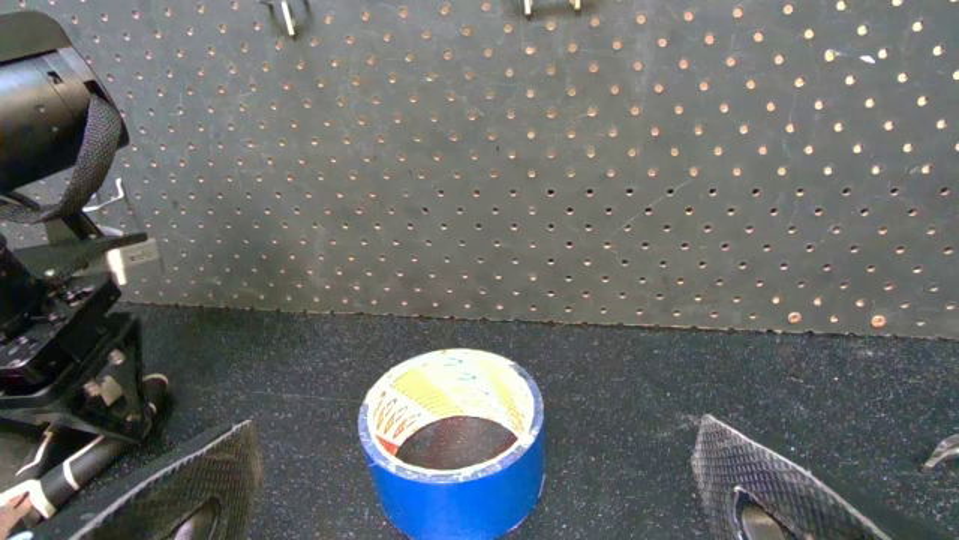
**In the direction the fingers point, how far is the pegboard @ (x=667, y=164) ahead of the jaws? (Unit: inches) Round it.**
9 inches

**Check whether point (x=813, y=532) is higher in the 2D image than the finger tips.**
nope

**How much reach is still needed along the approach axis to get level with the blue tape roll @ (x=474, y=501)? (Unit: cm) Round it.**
7 centimetres

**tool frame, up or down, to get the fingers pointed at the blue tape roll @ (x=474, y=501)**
down

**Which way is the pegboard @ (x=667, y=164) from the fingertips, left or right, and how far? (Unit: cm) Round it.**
right: 12 centimetres

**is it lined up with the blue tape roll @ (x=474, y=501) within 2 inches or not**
nope

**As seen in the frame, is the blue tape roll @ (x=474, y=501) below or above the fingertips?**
below

